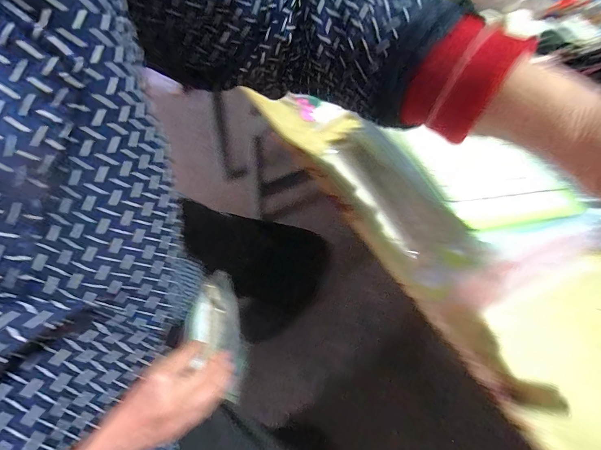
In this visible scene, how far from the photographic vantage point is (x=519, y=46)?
182 mm

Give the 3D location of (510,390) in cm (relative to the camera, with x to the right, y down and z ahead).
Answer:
(17.1, 13.5, 24.6)

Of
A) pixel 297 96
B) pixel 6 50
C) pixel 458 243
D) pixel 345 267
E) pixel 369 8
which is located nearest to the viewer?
pixel 6 50

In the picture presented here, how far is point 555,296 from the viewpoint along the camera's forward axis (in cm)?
29.7

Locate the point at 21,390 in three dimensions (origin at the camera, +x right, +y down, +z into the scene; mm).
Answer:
(-150, 89, 162)

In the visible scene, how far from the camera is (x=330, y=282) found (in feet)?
3.46

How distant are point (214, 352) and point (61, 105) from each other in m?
0.29

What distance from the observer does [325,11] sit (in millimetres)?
222

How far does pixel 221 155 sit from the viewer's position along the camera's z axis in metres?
1.07

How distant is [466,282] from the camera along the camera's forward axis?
0.27 metres

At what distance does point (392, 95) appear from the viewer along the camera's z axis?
224 millimetres

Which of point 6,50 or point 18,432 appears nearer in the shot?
point 6,50

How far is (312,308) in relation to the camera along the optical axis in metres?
1.03

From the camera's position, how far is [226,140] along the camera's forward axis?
104.8cm

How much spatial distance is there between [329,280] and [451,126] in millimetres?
882

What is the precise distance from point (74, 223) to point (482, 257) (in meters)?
0.30

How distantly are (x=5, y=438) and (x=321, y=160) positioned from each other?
34.7cm

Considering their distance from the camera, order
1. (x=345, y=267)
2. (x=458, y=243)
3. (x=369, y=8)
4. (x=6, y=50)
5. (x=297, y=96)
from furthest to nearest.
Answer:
(x=345, y=267)
(x=297, y=96)
(x=458, y=243)
(x=369, y=8)
(x=6, y=50)

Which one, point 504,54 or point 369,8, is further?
point 369,8

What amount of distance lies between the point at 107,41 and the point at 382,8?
17.2cm

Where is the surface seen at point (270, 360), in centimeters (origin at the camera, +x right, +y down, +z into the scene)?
(-9.2, 41.1, 91.2)

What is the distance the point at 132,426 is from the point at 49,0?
0.31m
